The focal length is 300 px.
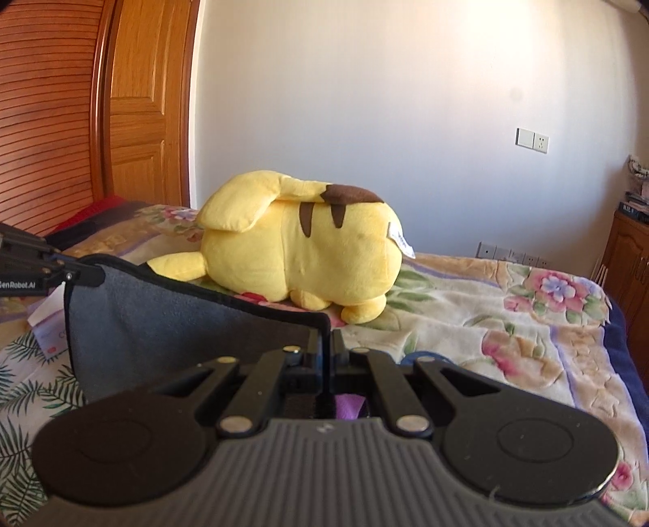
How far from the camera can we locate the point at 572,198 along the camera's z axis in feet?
3.512

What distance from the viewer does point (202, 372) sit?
7.9 centimetres

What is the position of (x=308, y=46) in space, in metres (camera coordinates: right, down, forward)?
(-0.095, -1.133, 1.237)

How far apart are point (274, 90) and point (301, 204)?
1228 millimetres

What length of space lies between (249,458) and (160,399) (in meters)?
0.031

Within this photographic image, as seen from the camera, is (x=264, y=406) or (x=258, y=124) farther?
(x=258, y=124)

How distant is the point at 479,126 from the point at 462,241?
0.573 meters

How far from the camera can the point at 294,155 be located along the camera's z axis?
1513 millimetres

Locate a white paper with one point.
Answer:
[47, 324]

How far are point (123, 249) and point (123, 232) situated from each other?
89mm

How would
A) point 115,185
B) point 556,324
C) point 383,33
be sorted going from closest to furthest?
point 556,324, point 383,33, point 115,185

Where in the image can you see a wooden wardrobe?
(81, 114)

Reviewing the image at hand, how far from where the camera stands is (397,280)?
2.043 ft

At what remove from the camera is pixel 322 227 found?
491 millimetres

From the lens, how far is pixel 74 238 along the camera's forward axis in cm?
58.9

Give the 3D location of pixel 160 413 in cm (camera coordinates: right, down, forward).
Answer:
(-3.8, 3.3, 5.5)

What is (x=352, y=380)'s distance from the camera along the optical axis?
9.0 centimetres

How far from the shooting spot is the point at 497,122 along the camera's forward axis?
1.100m

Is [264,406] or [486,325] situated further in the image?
[486,325]

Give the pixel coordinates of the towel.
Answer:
(170,337)
